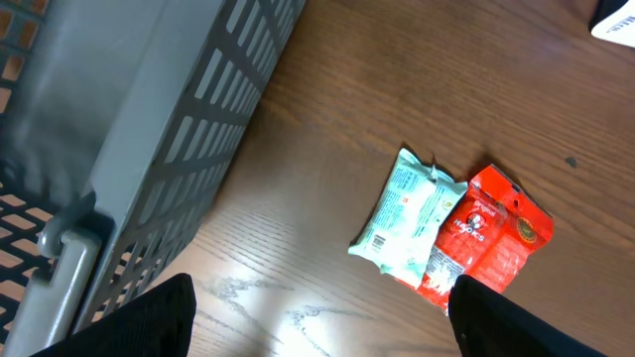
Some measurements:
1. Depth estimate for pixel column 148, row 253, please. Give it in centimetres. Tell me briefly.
In camera coordinates, pixel column 148, row 253 has a depth of 19.8 cm.
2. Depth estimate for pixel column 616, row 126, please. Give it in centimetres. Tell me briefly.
In camera coordinates, pixel column 616, row 126 has a depth of 36.0 cm.
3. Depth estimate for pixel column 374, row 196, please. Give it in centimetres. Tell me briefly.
In camera coordinates, pixel column 374, row 196 has a depth of 37.4 cm.
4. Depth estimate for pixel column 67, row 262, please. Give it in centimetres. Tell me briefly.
In camera coordinates, pixel column 67, row 262 has a depth of 9.6 cm.
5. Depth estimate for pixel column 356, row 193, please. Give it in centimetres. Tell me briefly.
In camera coordinates, pixel column 356, row 193 has a depth of 37.4 cm.
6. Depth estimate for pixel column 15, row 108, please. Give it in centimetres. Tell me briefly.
In camera coordinates, pixel column 15, row 108 has a depth of 34.2 cm.
